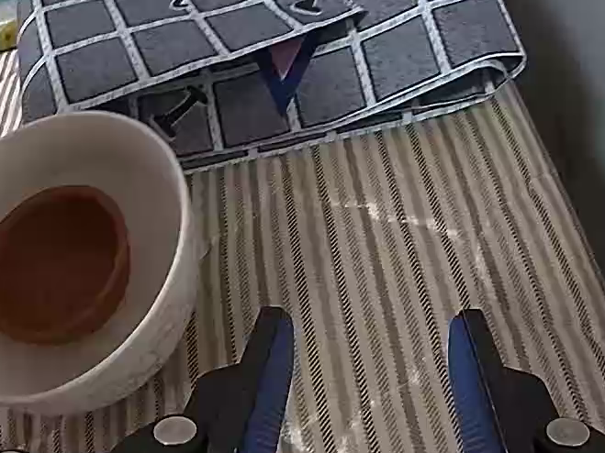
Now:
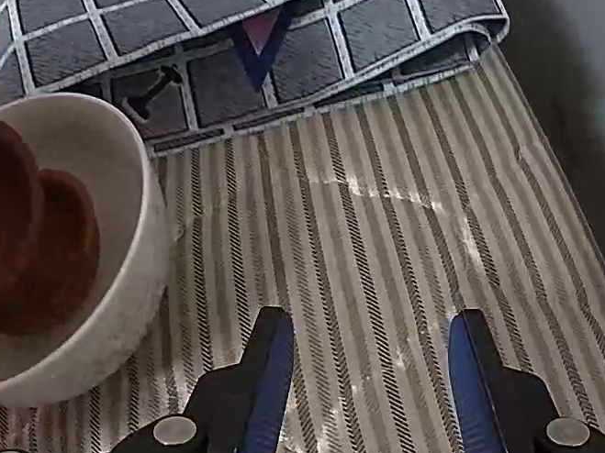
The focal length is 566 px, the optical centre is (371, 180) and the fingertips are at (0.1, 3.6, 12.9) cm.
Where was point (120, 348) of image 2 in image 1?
[154, 362]
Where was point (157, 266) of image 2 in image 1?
[191, 285]
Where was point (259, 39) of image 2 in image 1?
[284, 65]
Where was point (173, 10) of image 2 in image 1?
[201, 32]
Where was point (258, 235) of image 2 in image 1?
[281, 255]
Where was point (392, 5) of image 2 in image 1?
[414, 37]
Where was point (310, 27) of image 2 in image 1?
[334, 55]
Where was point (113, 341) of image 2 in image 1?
[149, 356]
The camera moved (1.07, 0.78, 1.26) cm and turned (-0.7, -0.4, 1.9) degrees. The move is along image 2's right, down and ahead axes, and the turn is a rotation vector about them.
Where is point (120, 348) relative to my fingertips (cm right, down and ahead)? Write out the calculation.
In image 1: (154, 362)
Lens distortion: too large to triangulate
Depth ≈ 16.3 cm
Right of the camera ≈ -8.0 cm
Down from the camera ≈ 5.4 cm
Offset = (right, down, depth) - fingertips = (-8.0, 5.4, 16.3) - (0.1, 3.6, 12.9) = (-8.1, 1.8, 3.4) cm
Between the fingers? no
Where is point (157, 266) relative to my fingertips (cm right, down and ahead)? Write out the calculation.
In image 1: (191, 285)
Lens distortion: too large to triangulate
Depth ≈ 17.3 cm
Right of the camera ≈ -7.0 cm
Down from the camera ≈ 2.8 cm
Offset = (right, down, depth) - fingertips = (-7.0, 2.8, 17.3) - (0.1, 3.6, 12.9) = (-7.1, -0.8, 4.4) cm
Between the fingers? no
